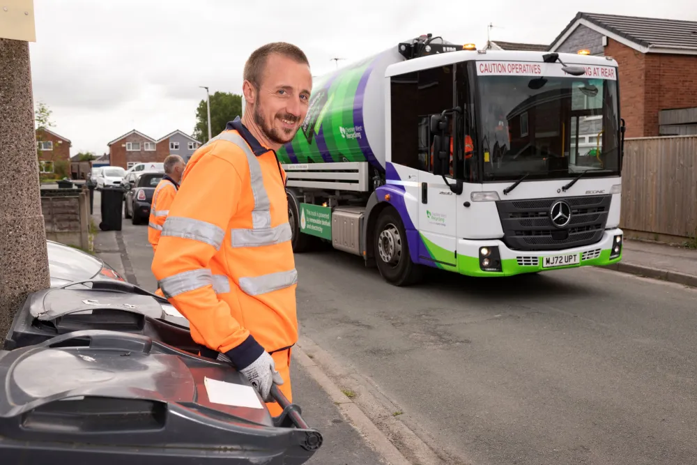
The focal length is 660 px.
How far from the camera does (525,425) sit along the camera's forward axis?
14.4 feet

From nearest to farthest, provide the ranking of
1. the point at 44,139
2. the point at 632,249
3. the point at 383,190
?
the point at 383,190, the point at 632,249, the point at 44,139

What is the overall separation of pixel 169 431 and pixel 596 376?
4427 millimetres

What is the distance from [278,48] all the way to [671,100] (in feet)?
63.9

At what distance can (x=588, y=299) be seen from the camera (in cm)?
816

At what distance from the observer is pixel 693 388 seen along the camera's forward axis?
5023 mm

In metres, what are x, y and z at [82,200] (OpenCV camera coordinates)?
(-4.93, -0.59, 12.32)

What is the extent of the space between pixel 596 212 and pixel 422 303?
242 cm

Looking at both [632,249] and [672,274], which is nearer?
[672,274]

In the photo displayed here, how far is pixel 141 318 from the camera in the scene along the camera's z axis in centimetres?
258

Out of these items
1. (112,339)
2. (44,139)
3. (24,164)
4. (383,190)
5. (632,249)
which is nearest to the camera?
(112,339)

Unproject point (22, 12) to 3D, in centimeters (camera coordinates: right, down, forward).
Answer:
(-131, -88, 267)

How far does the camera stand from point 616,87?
27.5 ft

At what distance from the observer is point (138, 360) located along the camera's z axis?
6.75ft

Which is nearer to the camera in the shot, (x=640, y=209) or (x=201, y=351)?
(x=201, y=351)

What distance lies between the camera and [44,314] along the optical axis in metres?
2.51

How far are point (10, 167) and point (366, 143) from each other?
696cm

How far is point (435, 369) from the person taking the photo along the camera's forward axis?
559 cm

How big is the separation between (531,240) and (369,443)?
4.41 meters

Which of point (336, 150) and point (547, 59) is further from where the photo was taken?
point (336, 150)

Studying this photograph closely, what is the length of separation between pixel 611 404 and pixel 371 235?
5.38 meters

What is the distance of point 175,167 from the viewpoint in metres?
7.01

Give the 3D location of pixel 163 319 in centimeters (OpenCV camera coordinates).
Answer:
(-77, 36, 275)
